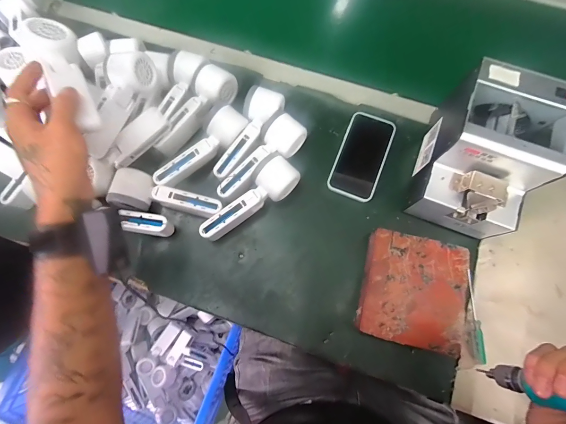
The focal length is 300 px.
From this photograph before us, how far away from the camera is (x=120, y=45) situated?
1.604 feet

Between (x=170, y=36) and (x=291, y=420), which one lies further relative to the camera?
(x=170, y=36)

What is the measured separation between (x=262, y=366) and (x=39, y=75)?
21.18 inches

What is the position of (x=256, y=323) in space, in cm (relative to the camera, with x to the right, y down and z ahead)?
(-3.8, 15.9, 43.2)

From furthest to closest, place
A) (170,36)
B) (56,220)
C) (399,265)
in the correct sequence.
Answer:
(170,36)
(399,265)
(56,220)

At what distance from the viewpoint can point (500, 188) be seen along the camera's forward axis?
0.379 metres

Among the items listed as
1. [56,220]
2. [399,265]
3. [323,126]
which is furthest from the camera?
[323,126]

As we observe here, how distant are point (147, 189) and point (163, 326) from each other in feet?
2.034

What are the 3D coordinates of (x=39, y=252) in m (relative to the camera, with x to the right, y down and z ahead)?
(-0.242, 0.041, 0.300)

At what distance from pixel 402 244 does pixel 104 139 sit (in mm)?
450

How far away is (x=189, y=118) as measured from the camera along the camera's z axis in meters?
0.473

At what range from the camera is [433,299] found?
400 millimetres

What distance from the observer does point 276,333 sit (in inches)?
16.92

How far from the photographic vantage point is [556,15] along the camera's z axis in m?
0.627

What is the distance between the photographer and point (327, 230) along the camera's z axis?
461mm

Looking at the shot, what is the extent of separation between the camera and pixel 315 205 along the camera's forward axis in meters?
0.471

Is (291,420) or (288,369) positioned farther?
(288,369)

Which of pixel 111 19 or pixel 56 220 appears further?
pixel 111 19

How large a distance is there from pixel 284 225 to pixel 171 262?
0.179 meters

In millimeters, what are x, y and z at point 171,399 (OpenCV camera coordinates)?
(-325, 547, 883)

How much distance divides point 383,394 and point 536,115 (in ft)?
1.624

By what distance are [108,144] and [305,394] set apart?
1.697 feet

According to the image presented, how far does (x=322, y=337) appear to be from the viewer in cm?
42.4
